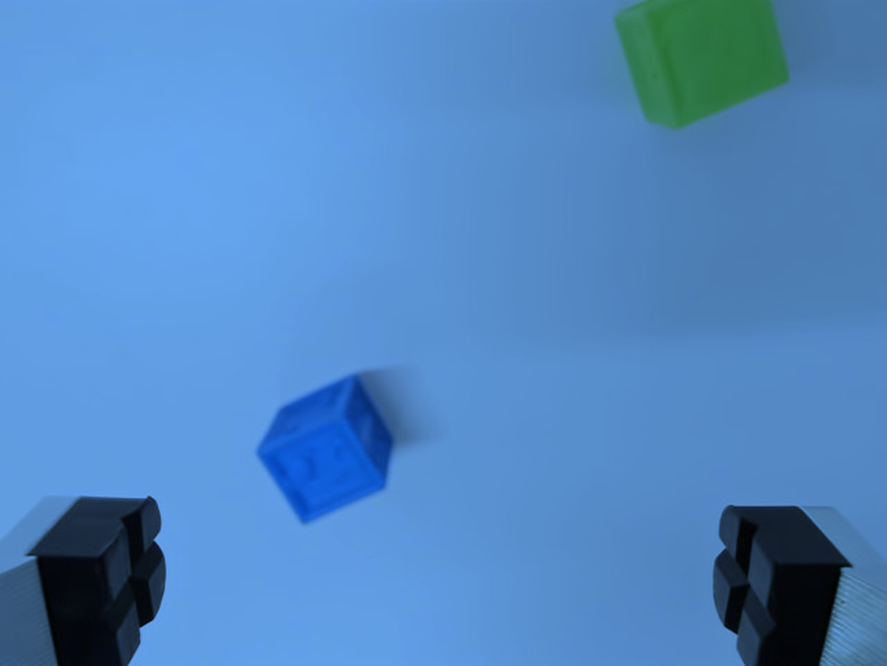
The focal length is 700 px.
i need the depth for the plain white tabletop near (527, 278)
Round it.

roughly 0.40 metres

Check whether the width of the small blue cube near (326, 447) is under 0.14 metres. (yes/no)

yes

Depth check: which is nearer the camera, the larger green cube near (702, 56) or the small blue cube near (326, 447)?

the larger green cube

